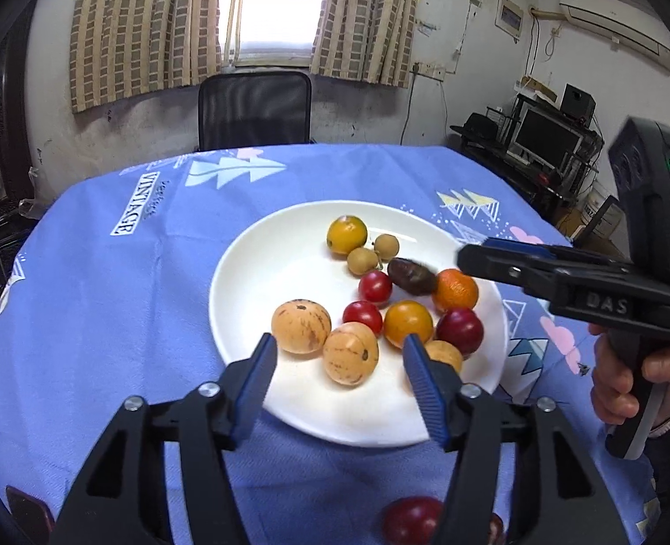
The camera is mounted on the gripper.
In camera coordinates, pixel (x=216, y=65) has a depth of 77.7 cm.
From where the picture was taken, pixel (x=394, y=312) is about 19.4 cm away.
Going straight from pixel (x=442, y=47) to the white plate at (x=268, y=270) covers 154.8 cm.
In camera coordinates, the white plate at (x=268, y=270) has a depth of 24.9 cm.
